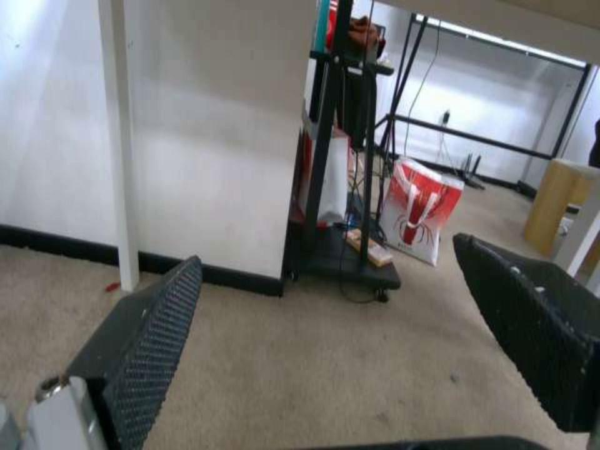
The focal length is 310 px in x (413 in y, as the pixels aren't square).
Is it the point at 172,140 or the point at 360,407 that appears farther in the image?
the point at 172,140

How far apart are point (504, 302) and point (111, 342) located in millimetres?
106

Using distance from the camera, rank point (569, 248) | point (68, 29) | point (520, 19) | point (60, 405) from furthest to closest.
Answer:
point (569, 248), point (68, 29), point (520, 19), point (60, 405)

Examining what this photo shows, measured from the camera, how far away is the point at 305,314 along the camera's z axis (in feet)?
3.028

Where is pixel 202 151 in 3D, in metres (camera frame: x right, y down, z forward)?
(-0.261, -0.163, 0.808)

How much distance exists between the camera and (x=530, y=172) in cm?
289.8

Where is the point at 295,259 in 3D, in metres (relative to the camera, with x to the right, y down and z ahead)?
(-0.015, 0.065, 1.001)

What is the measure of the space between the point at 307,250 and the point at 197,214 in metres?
0.370

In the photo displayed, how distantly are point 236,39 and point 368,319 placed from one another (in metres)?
0.708

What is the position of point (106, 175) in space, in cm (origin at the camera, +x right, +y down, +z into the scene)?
(-53.1, -11.9, 82.6)

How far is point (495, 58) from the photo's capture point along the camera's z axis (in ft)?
8.670

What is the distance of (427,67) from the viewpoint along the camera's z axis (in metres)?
2.654

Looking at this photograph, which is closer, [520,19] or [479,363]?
[520,19]

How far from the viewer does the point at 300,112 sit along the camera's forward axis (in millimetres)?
784

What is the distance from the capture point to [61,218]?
0.863 m

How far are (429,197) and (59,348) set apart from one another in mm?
1272

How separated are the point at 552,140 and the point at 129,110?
3576 millimetres

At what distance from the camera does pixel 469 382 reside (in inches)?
33.43

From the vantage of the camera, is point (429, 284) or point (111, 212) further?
point (429, 284)

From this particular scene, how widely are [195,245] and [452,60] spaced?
8.761ft

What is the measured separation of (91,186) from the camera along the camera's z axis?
2.740 feet

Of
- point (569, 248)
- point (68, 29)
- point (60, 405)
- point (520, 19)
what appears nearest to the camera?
point (60, 405)

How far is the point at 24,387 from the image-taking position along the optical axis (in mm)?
591
